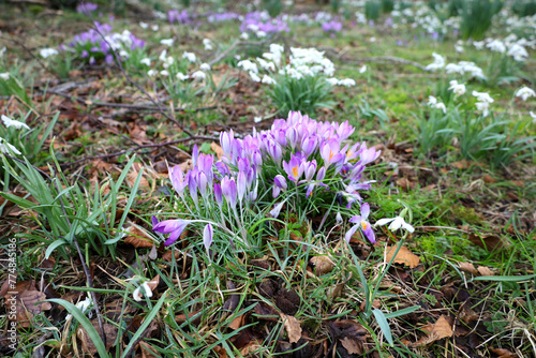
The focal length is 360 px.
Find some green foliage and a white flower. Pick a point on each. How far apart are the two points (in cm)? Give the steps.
Green foliage: pixel (300, 93), depth ≈ 68.9 cm
White flower: pixel (395, 224), depth ≈ 34.2 cm
Offset across the image ≈ 21.5 cm
Depth offset = 68.9 - 34.2 = 34.7 cm
Distance = sqrt(offset across the image^2 + depth offset^2) = sqrt(21.5^2 + 34.7^2) = 40.8 cm
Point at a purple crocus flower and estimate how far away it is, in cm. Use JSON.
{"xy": [361, 224], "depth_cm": 37.6}
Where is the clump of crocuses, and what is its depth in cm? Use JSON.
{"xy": [271, 178], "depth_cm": 44.0}
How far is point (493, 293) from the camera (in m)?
0.40
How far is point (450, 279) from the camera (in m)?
0.41
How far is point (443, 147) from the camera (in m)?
0.63
